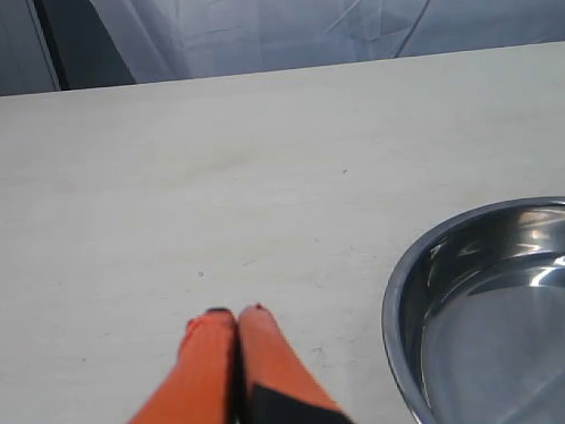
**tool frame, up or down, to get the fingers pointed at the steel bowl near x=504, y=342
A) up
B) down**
B

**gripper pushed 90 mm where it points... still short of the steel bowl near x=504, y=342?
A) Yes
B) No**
A

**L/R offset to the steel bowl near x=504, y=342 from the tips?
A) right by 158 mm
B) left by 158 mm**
A

